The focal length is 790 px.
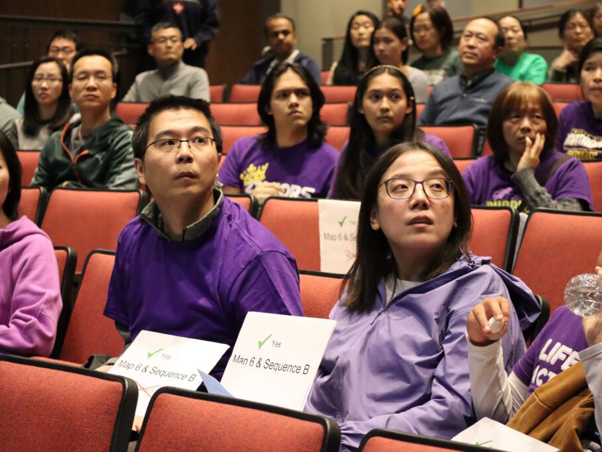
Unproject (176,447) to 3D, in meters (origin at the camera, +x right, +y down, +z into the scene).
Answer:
(-0.20, 0.35, 1.26)

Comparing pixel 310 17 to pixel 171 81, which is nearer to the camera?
pixel 171 81

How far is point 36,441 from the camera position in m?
1.42

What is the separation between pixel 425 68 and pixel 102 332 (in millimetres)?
3795

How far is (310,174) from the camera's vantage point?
321cm

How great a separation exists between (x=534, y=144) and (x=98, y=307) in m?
1.55

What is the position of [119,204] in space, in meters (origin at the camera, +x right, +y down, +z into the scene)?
(-0.67, -0.08, 2.91)

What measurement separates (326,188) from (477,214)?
2.88ft

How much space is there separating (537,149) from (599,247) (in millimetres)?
649

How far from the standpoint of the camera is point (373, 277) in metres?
1.76

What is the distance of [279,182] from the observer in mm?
3228

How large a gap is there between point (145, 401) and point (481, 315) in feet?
2.46

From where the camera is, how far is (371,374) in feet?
5.28

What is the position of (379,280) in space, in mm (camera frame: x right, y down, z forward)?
(176, 123, 1766)

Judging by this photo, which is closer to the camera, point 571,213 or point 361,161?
point 571,213

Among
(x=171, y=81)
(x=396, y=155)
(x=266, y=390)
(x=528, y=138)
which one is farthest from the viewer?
(x=171, y=81)

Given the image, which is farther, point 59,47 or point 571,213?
point 59,47

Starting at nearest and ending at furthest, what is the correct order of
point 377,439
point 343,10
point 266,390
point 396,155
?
point 377,439, point 266,390, point 396,155, point 343,10

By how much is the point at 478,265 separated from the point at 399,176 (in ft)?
0.88

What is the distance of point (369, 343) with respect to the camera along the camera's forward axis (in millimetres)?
1644

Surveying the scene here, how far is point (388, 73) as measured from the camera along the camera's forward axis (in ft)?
10.4

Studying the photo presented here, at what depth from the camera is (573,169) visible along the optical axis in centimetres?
269

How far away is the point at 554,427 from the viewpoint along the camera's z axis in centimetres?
136
